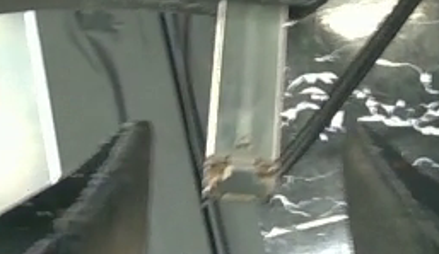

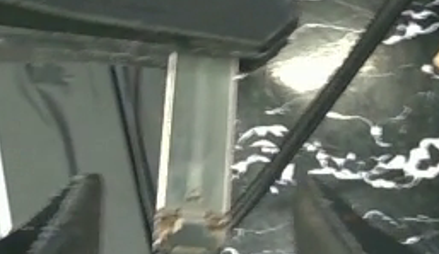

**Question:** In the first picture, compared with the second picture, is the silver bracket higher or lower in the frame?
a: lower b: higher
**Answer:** b

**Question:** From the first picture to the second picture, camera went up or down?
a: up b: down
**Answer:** a

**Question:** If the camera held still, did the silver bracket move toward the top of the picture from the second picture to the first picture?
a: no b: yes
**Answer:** b

